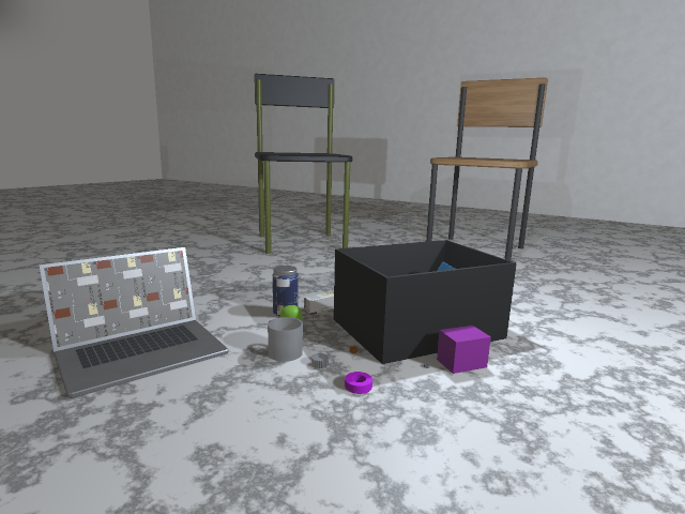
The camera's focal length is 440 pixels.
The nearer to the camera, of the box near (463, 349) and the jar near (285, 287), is the box.
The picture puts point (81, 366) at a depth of 99.7 centimetres.
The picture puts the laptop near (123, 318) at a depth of 115.7 centimetres.
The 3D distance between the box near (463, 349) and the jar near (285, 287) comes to 55.1 centimetres.
